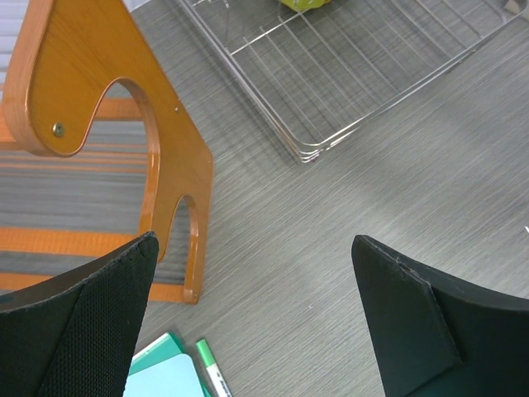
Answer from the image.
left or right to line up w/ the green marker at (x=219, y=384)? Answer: left
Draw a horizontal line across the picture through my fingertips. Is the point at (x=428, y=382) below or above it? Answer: below
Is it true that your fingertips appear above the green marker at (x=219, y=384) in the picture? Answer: yes
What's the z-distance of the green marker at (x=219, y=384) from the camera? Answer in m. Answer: about 0.368 meters
